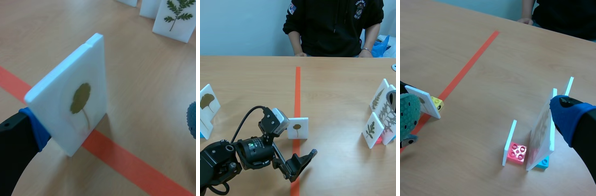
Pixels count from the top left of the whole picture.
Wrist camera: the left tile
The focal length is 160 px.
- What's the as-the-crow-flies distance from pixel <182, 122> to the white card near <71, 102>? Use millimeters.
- about 116 millimeters
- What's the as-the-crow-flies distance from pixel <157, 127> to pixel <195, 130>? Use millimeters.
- about 56 millimeters
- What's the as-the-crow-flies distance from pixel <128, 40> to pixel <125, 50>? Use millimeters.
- about 24 millimeters
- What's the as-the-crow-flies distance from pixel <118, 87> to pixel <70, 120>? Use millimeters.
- about 89 millimeters
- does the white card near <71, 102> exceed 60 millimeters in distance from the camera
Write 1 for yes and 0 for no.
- 1
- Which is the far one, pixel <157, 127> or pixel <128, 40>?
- pixel <128, 40>
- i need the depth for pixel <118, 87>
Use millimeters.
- about 182 millimeters
